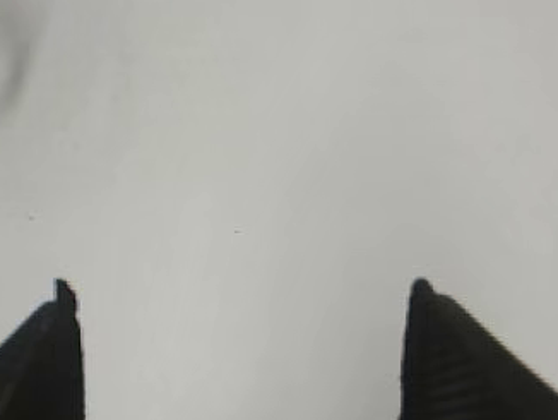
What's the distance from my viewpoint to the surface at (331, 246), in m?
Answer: 0.464 m
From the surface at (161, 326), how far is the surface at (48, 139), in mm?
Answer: 141 mm
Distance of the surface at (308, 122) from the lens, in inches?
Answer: 20.1 in
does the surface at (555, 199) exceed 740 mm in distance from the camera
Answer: nope
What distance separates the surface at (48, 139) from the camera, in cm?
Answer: 49.3 cm
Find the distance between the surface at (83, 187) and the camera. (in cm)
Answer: 47.5 cm
